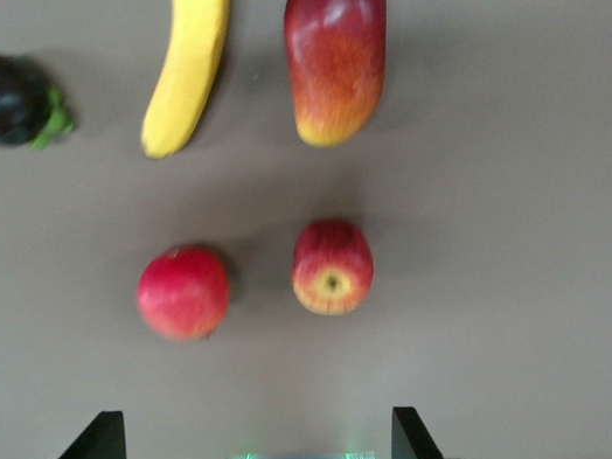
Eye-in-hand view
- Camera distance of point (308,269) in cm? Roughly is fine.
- approx. 36 cm
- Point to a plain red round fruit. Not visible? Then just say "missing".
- (183,293)
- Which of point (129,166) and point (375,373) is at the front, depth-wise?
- point (129,166)
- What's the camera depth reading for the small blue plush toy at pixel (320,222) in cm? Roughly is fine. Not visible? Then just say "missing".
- missing
